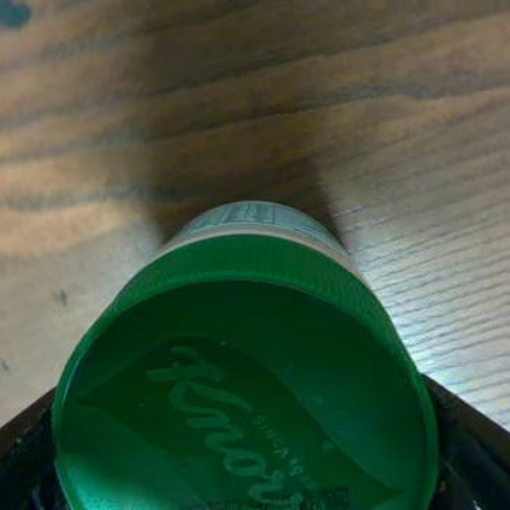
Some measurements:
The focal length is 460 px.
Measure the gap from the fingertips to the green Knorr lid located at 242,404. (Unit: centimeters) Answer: 2.1cm
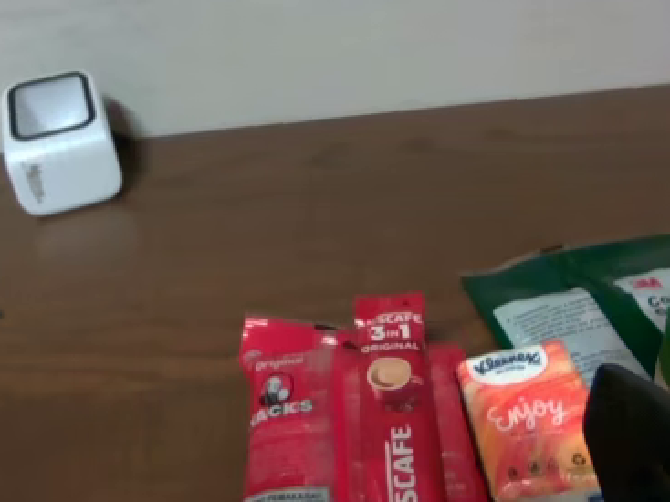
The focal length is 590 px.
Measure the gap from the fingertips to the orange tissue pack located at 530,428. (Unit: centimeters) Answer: 18.8cm
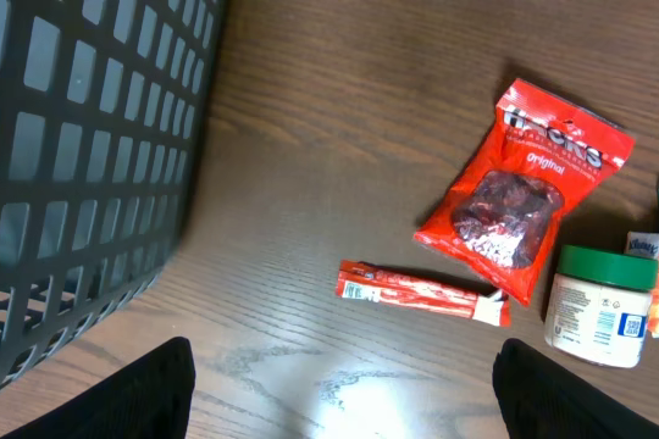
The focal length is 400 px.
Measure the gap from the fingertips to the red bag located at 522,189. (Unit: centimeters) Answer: 27.5cm
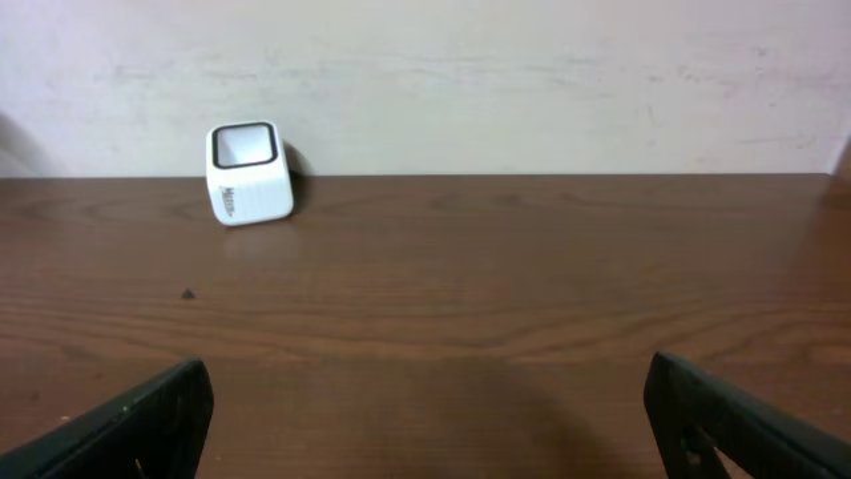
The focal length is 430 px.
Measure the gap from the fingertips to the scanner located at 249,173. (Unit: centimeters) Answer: 43.2cm
